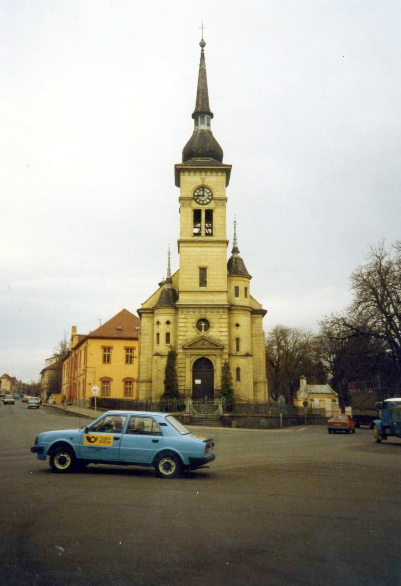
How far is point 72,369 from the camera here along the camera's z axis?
75500mm

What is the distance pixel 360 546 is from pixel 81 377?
61.2m

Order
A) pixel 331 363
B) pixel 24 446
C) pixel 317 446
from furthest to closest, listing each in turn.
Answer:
1. pixel 331 363
2. pixel 317 446
3. pixel 24 446

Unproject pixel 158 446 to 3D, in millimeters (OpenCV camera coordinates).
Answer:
(-873, 3209, 11984)

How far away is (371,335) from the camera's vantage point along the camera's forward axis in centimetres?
3878

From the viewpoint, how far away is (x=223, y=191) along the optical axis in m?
46.7

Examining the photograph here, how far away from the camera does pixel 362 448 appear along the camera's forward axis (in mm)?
21984

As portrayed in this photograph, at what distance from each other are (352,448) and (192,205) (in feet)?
94.3

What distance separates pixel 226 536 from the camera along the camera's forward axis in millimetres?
6902

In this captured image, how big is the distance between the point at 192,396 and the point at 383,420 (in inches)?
738

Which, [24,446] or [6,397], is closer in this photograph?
[24,446]

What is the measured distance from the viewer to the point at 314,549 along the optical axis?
649 centimetres

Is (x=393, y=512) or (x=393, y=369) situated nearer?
(x=393, y=512)

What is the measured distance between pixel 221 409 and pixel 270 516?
3113cm

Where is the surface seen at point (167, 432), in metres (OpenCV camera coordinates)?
(-0.69, 2.96, 12.11)

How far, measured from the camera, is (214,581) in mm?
5375

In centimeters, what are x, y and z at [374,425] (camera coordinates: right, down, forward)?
(814, 618, 2677)

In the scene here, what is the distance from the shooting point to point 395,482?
1222cm

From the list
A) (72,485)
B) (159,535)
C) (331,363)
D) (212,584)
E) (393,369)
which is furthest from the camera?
(331,363)

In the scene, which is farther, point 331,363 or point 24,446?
point 331,363

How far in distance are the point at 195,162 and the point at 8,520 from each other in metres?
41.7

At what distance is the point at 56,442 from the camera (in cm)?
1213

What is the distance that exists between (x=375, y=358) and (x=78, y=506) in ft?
111
